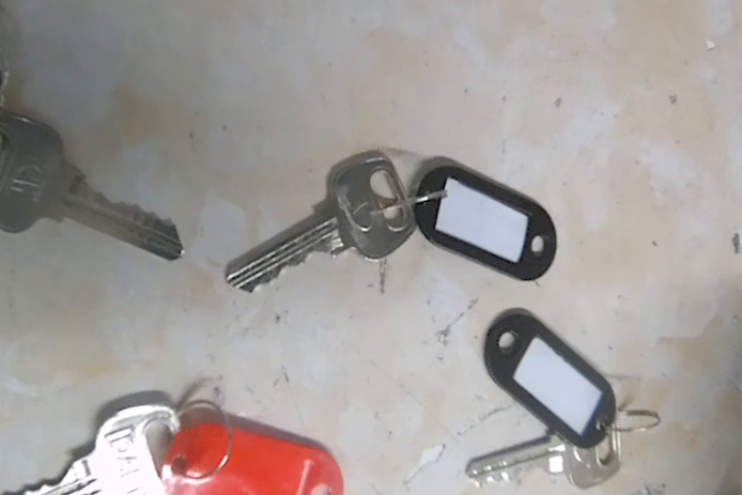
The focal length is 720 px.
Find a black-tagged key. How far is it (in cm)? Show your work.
Position in the image: (539, 370)
Edges: (489, 327), (609, 429)
Apparent size = sqrt((609 - 489)^2 + (429 - 327)^2) = 157 px
Actual size: about 4.9 cm
Distance = focal length * actual size / apparent size = 720 * 4.9 / 157 = 22.5 cm
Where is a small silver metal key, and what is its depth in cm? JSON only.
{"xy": [26, 187], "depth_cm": 16.4}
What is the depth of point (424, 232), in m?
0.197
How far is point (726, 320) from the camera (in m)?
0.240
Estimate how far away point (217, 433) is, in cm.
17.6
